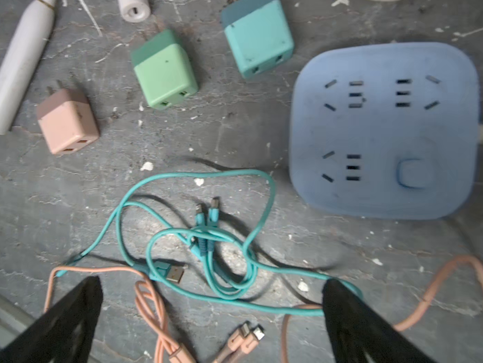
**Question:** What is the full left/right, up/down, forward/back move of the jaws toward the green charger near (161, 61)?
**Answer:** left by 0.043 m; up by 0.069 m; forward by 0.128 m

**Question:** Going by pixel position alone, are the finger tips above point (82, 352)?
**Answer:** yes

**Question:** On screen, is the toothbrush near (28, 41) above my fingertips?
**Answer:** yes

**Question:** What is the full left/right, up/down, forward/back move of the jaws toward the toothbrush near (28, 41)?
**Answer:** left by 0.180 m; up by 0.081 m; forward by 0.180 m

